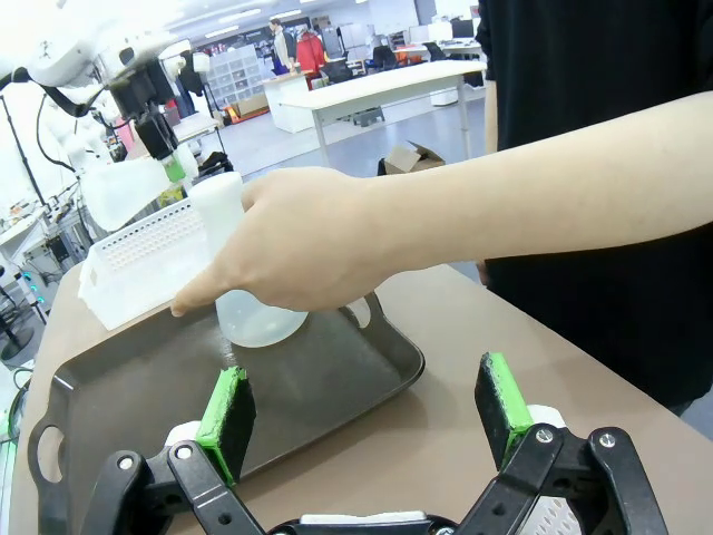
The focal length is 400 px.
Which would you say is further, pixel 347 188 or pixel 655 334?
pixel 655 334

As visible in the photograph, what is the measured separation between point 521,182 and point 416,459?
203 millimetres

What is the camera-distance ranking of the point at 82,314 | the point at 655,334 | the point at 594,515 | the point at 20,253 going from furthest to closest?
the point at 20,253 → the point at 82,314 → the point at 655,334 → the point at 594,515

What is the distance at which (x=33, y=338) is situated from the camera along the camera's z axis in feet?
7.62

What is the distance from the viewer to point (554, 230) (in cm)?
19.8

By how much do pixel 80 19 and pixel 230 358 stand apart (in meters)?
0.49

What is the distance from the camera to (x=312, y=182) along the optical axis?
0.22 metres

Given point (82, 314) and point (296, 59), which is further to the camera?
point (296, 59)

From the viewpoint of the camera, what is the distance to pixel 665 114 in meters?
0.17

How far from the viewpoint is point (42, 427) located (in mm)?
327

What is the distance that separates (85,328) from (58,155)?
1.99 m

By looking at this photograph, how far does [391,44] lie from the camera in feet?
19.43

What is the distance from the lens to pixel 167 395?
1.240 feet

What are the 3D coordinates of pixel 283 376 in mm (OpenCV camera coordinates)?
(-70, 95, 369)

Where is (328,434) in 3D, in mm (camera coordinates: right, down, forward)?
(-22, 119, 288)

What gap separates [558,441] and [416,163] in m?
2.27

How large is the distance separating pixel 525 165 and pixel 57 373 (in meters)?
0.55

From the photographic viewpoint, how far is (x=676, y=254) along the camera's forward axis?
0.27 metres

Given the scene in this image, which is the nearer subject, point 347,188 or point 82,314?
point 347,188

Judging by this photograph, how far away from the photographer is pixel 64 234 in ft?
6.52

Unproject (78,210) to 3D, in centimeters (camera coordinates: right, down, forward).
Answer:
(-158.3, -37.1, 188.5)

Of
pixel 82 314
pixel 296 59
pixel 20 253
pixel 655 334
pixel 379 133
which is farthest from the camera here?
pixel 296 59

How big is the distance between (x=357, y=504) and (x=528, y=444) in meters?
0.21
